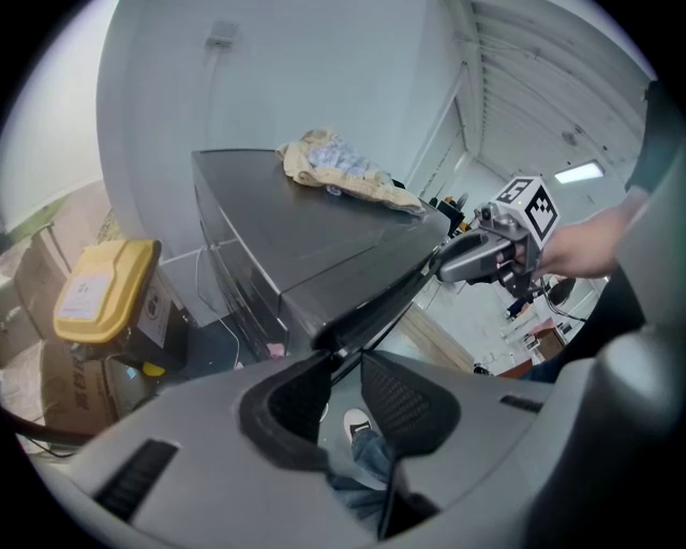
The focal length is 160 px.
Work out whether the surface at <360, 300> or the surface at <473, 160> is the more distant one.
the surface at <473, 160>

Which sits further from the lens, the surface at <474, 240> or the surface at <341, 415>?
the surface at <341, 415>

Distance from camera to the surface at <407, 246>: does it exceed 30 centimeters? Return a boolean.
false

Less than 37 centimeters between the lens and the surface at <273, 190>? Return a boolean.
true

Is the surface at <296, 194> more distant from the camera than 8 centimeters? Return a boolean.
true

